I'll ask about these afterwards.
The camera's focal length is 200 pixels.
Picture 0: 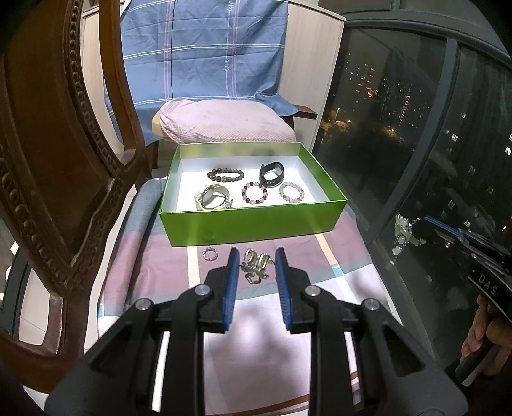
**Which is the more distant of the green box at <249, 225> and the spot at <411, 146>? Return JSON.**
{"answer": "spot at <411, 146>"}

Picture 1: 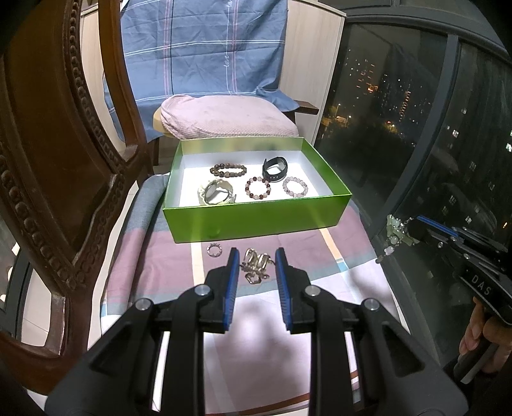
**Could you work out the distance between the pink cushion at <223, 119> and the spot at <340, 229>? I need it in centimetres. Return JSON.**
{"answer_cm": 36.2}

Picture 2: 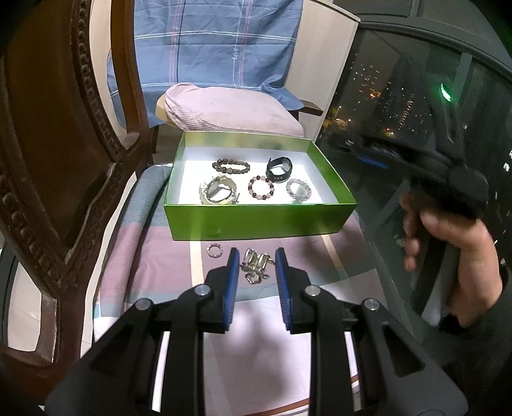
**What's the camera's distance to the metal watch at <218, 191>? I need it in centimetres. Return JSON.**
{"answer_cm": 34.0}

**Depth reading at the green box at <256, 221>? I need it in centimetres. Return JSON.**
{"answer_cm": 25.8}

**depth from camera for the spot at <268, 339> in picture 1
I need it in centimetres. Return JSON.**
{"answer_cm": 18.7}

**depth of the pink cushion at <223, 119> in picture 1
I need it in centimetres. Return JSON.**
{"answer_cm": 44.9}

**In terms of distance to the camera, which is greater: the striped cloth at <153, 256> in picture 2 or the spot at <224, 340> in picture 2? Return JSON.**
{"answer": "striped cloth at <153, 256> in picture 2"}

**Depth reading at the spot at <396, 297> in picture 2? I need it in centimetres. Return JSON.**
{"answer_cm": 62.2}

